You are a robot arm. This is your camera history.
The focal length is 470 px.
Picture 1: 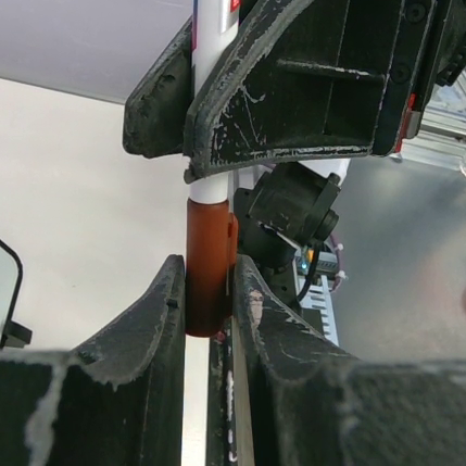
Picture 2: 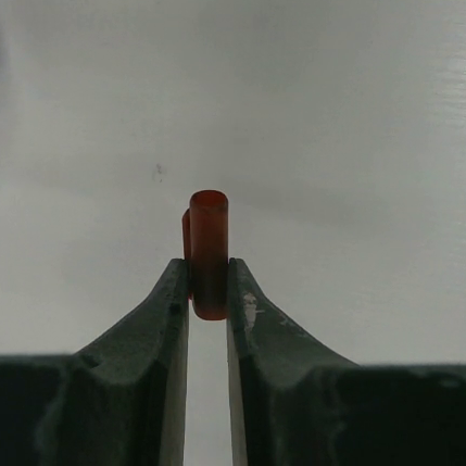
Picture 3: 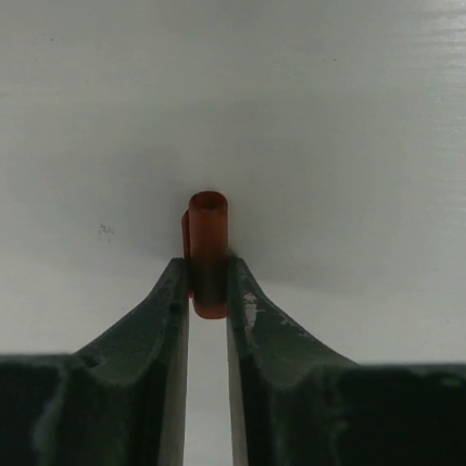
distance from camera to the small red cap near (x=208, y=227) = 0.131m
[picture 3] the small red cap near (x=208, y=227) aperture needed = 0.013m
